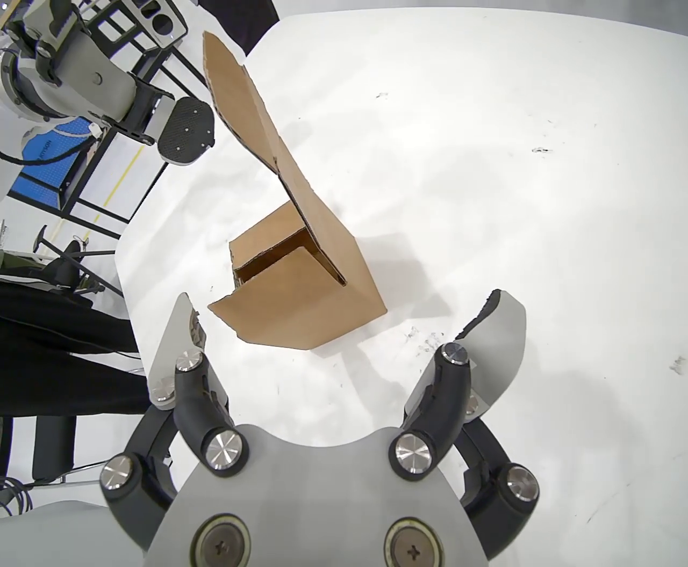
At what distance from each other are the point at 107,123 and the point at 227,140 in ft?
0.808

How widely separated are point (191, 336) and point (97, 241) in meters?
3.274

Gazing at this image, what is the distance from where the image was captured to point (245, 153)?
1.259 ft

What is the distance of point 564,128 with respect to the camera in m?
0.179

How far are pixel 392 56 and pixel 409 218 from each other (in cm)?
22.1

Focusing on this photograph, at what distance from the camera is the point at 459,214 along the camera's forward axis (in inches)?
7.91

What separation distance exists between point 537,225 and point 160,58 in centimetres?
146.1

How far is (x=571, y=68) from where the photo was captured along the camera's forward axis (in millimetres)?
186

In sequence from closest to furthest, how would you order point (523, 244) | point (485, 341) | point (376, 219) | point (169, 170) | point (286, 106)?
point (485, 341)
point (523, 244)
point (376, 219)
point (286, 106)
point (169, 170)

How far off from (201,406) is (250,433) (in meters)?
0.019

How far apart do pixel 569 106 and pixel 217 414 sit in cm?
29.3

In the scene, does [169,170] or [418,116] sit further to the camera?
[169,170]

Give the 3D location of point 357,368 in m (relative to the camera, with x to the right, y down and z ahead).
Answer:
(0.019, 0.072, 0.205)

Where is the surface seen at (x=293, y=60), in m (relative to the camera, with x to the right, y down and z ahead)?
(-0.062, -0.345, 0.399)

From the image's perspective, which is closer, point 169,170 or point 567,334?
point 567,334

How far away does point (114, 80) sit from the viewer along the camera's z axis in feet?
0.623

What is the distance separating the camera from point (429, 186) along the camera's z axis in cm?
22.1

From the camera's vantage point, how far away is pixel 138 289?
425mm

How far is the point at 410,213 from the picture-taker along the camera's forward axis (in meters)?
0.222

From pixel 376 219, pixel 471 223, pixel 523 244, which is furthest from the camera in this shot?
pixel 376 219

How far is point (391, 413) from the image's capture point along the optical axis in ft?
0.599

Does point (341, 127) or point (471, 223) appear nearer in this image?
point (471, 223)

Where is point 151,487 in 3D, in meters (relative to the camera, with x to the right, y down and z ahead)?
(-0.047, 0.054, 0.064)
